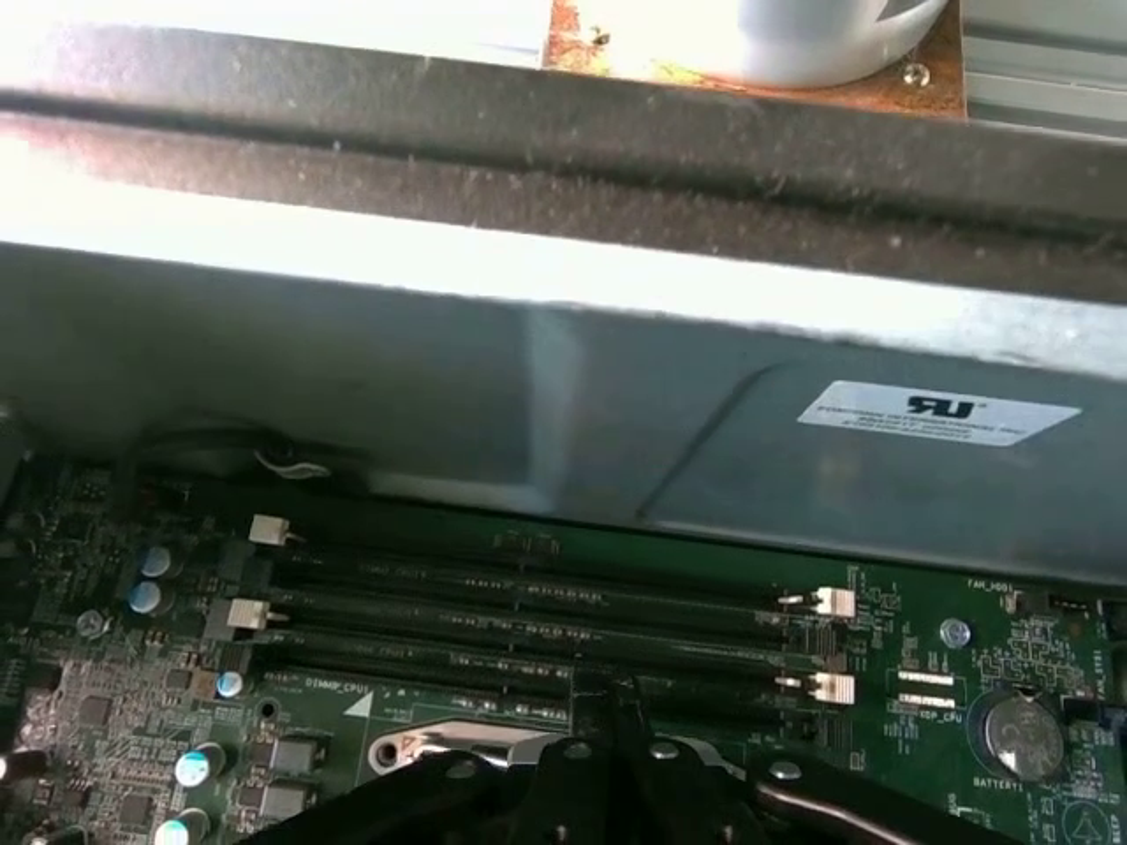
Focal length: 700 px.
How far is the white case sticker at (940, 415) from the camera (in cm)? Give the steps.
Actual size ≈ 3.0 cm
Endpoints: (816, 400), (1047, 428)
Size in the image = √((1047 - 816)² + (428 - 400)²) = 233 px
Depth = focal length · actual size / size in the image = 700 · 3.0 / 233 = 9.0 cm
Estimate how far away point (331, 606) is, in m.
0.182
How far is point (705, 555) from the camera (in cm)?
19.0
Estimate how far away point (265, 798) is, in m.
0.164
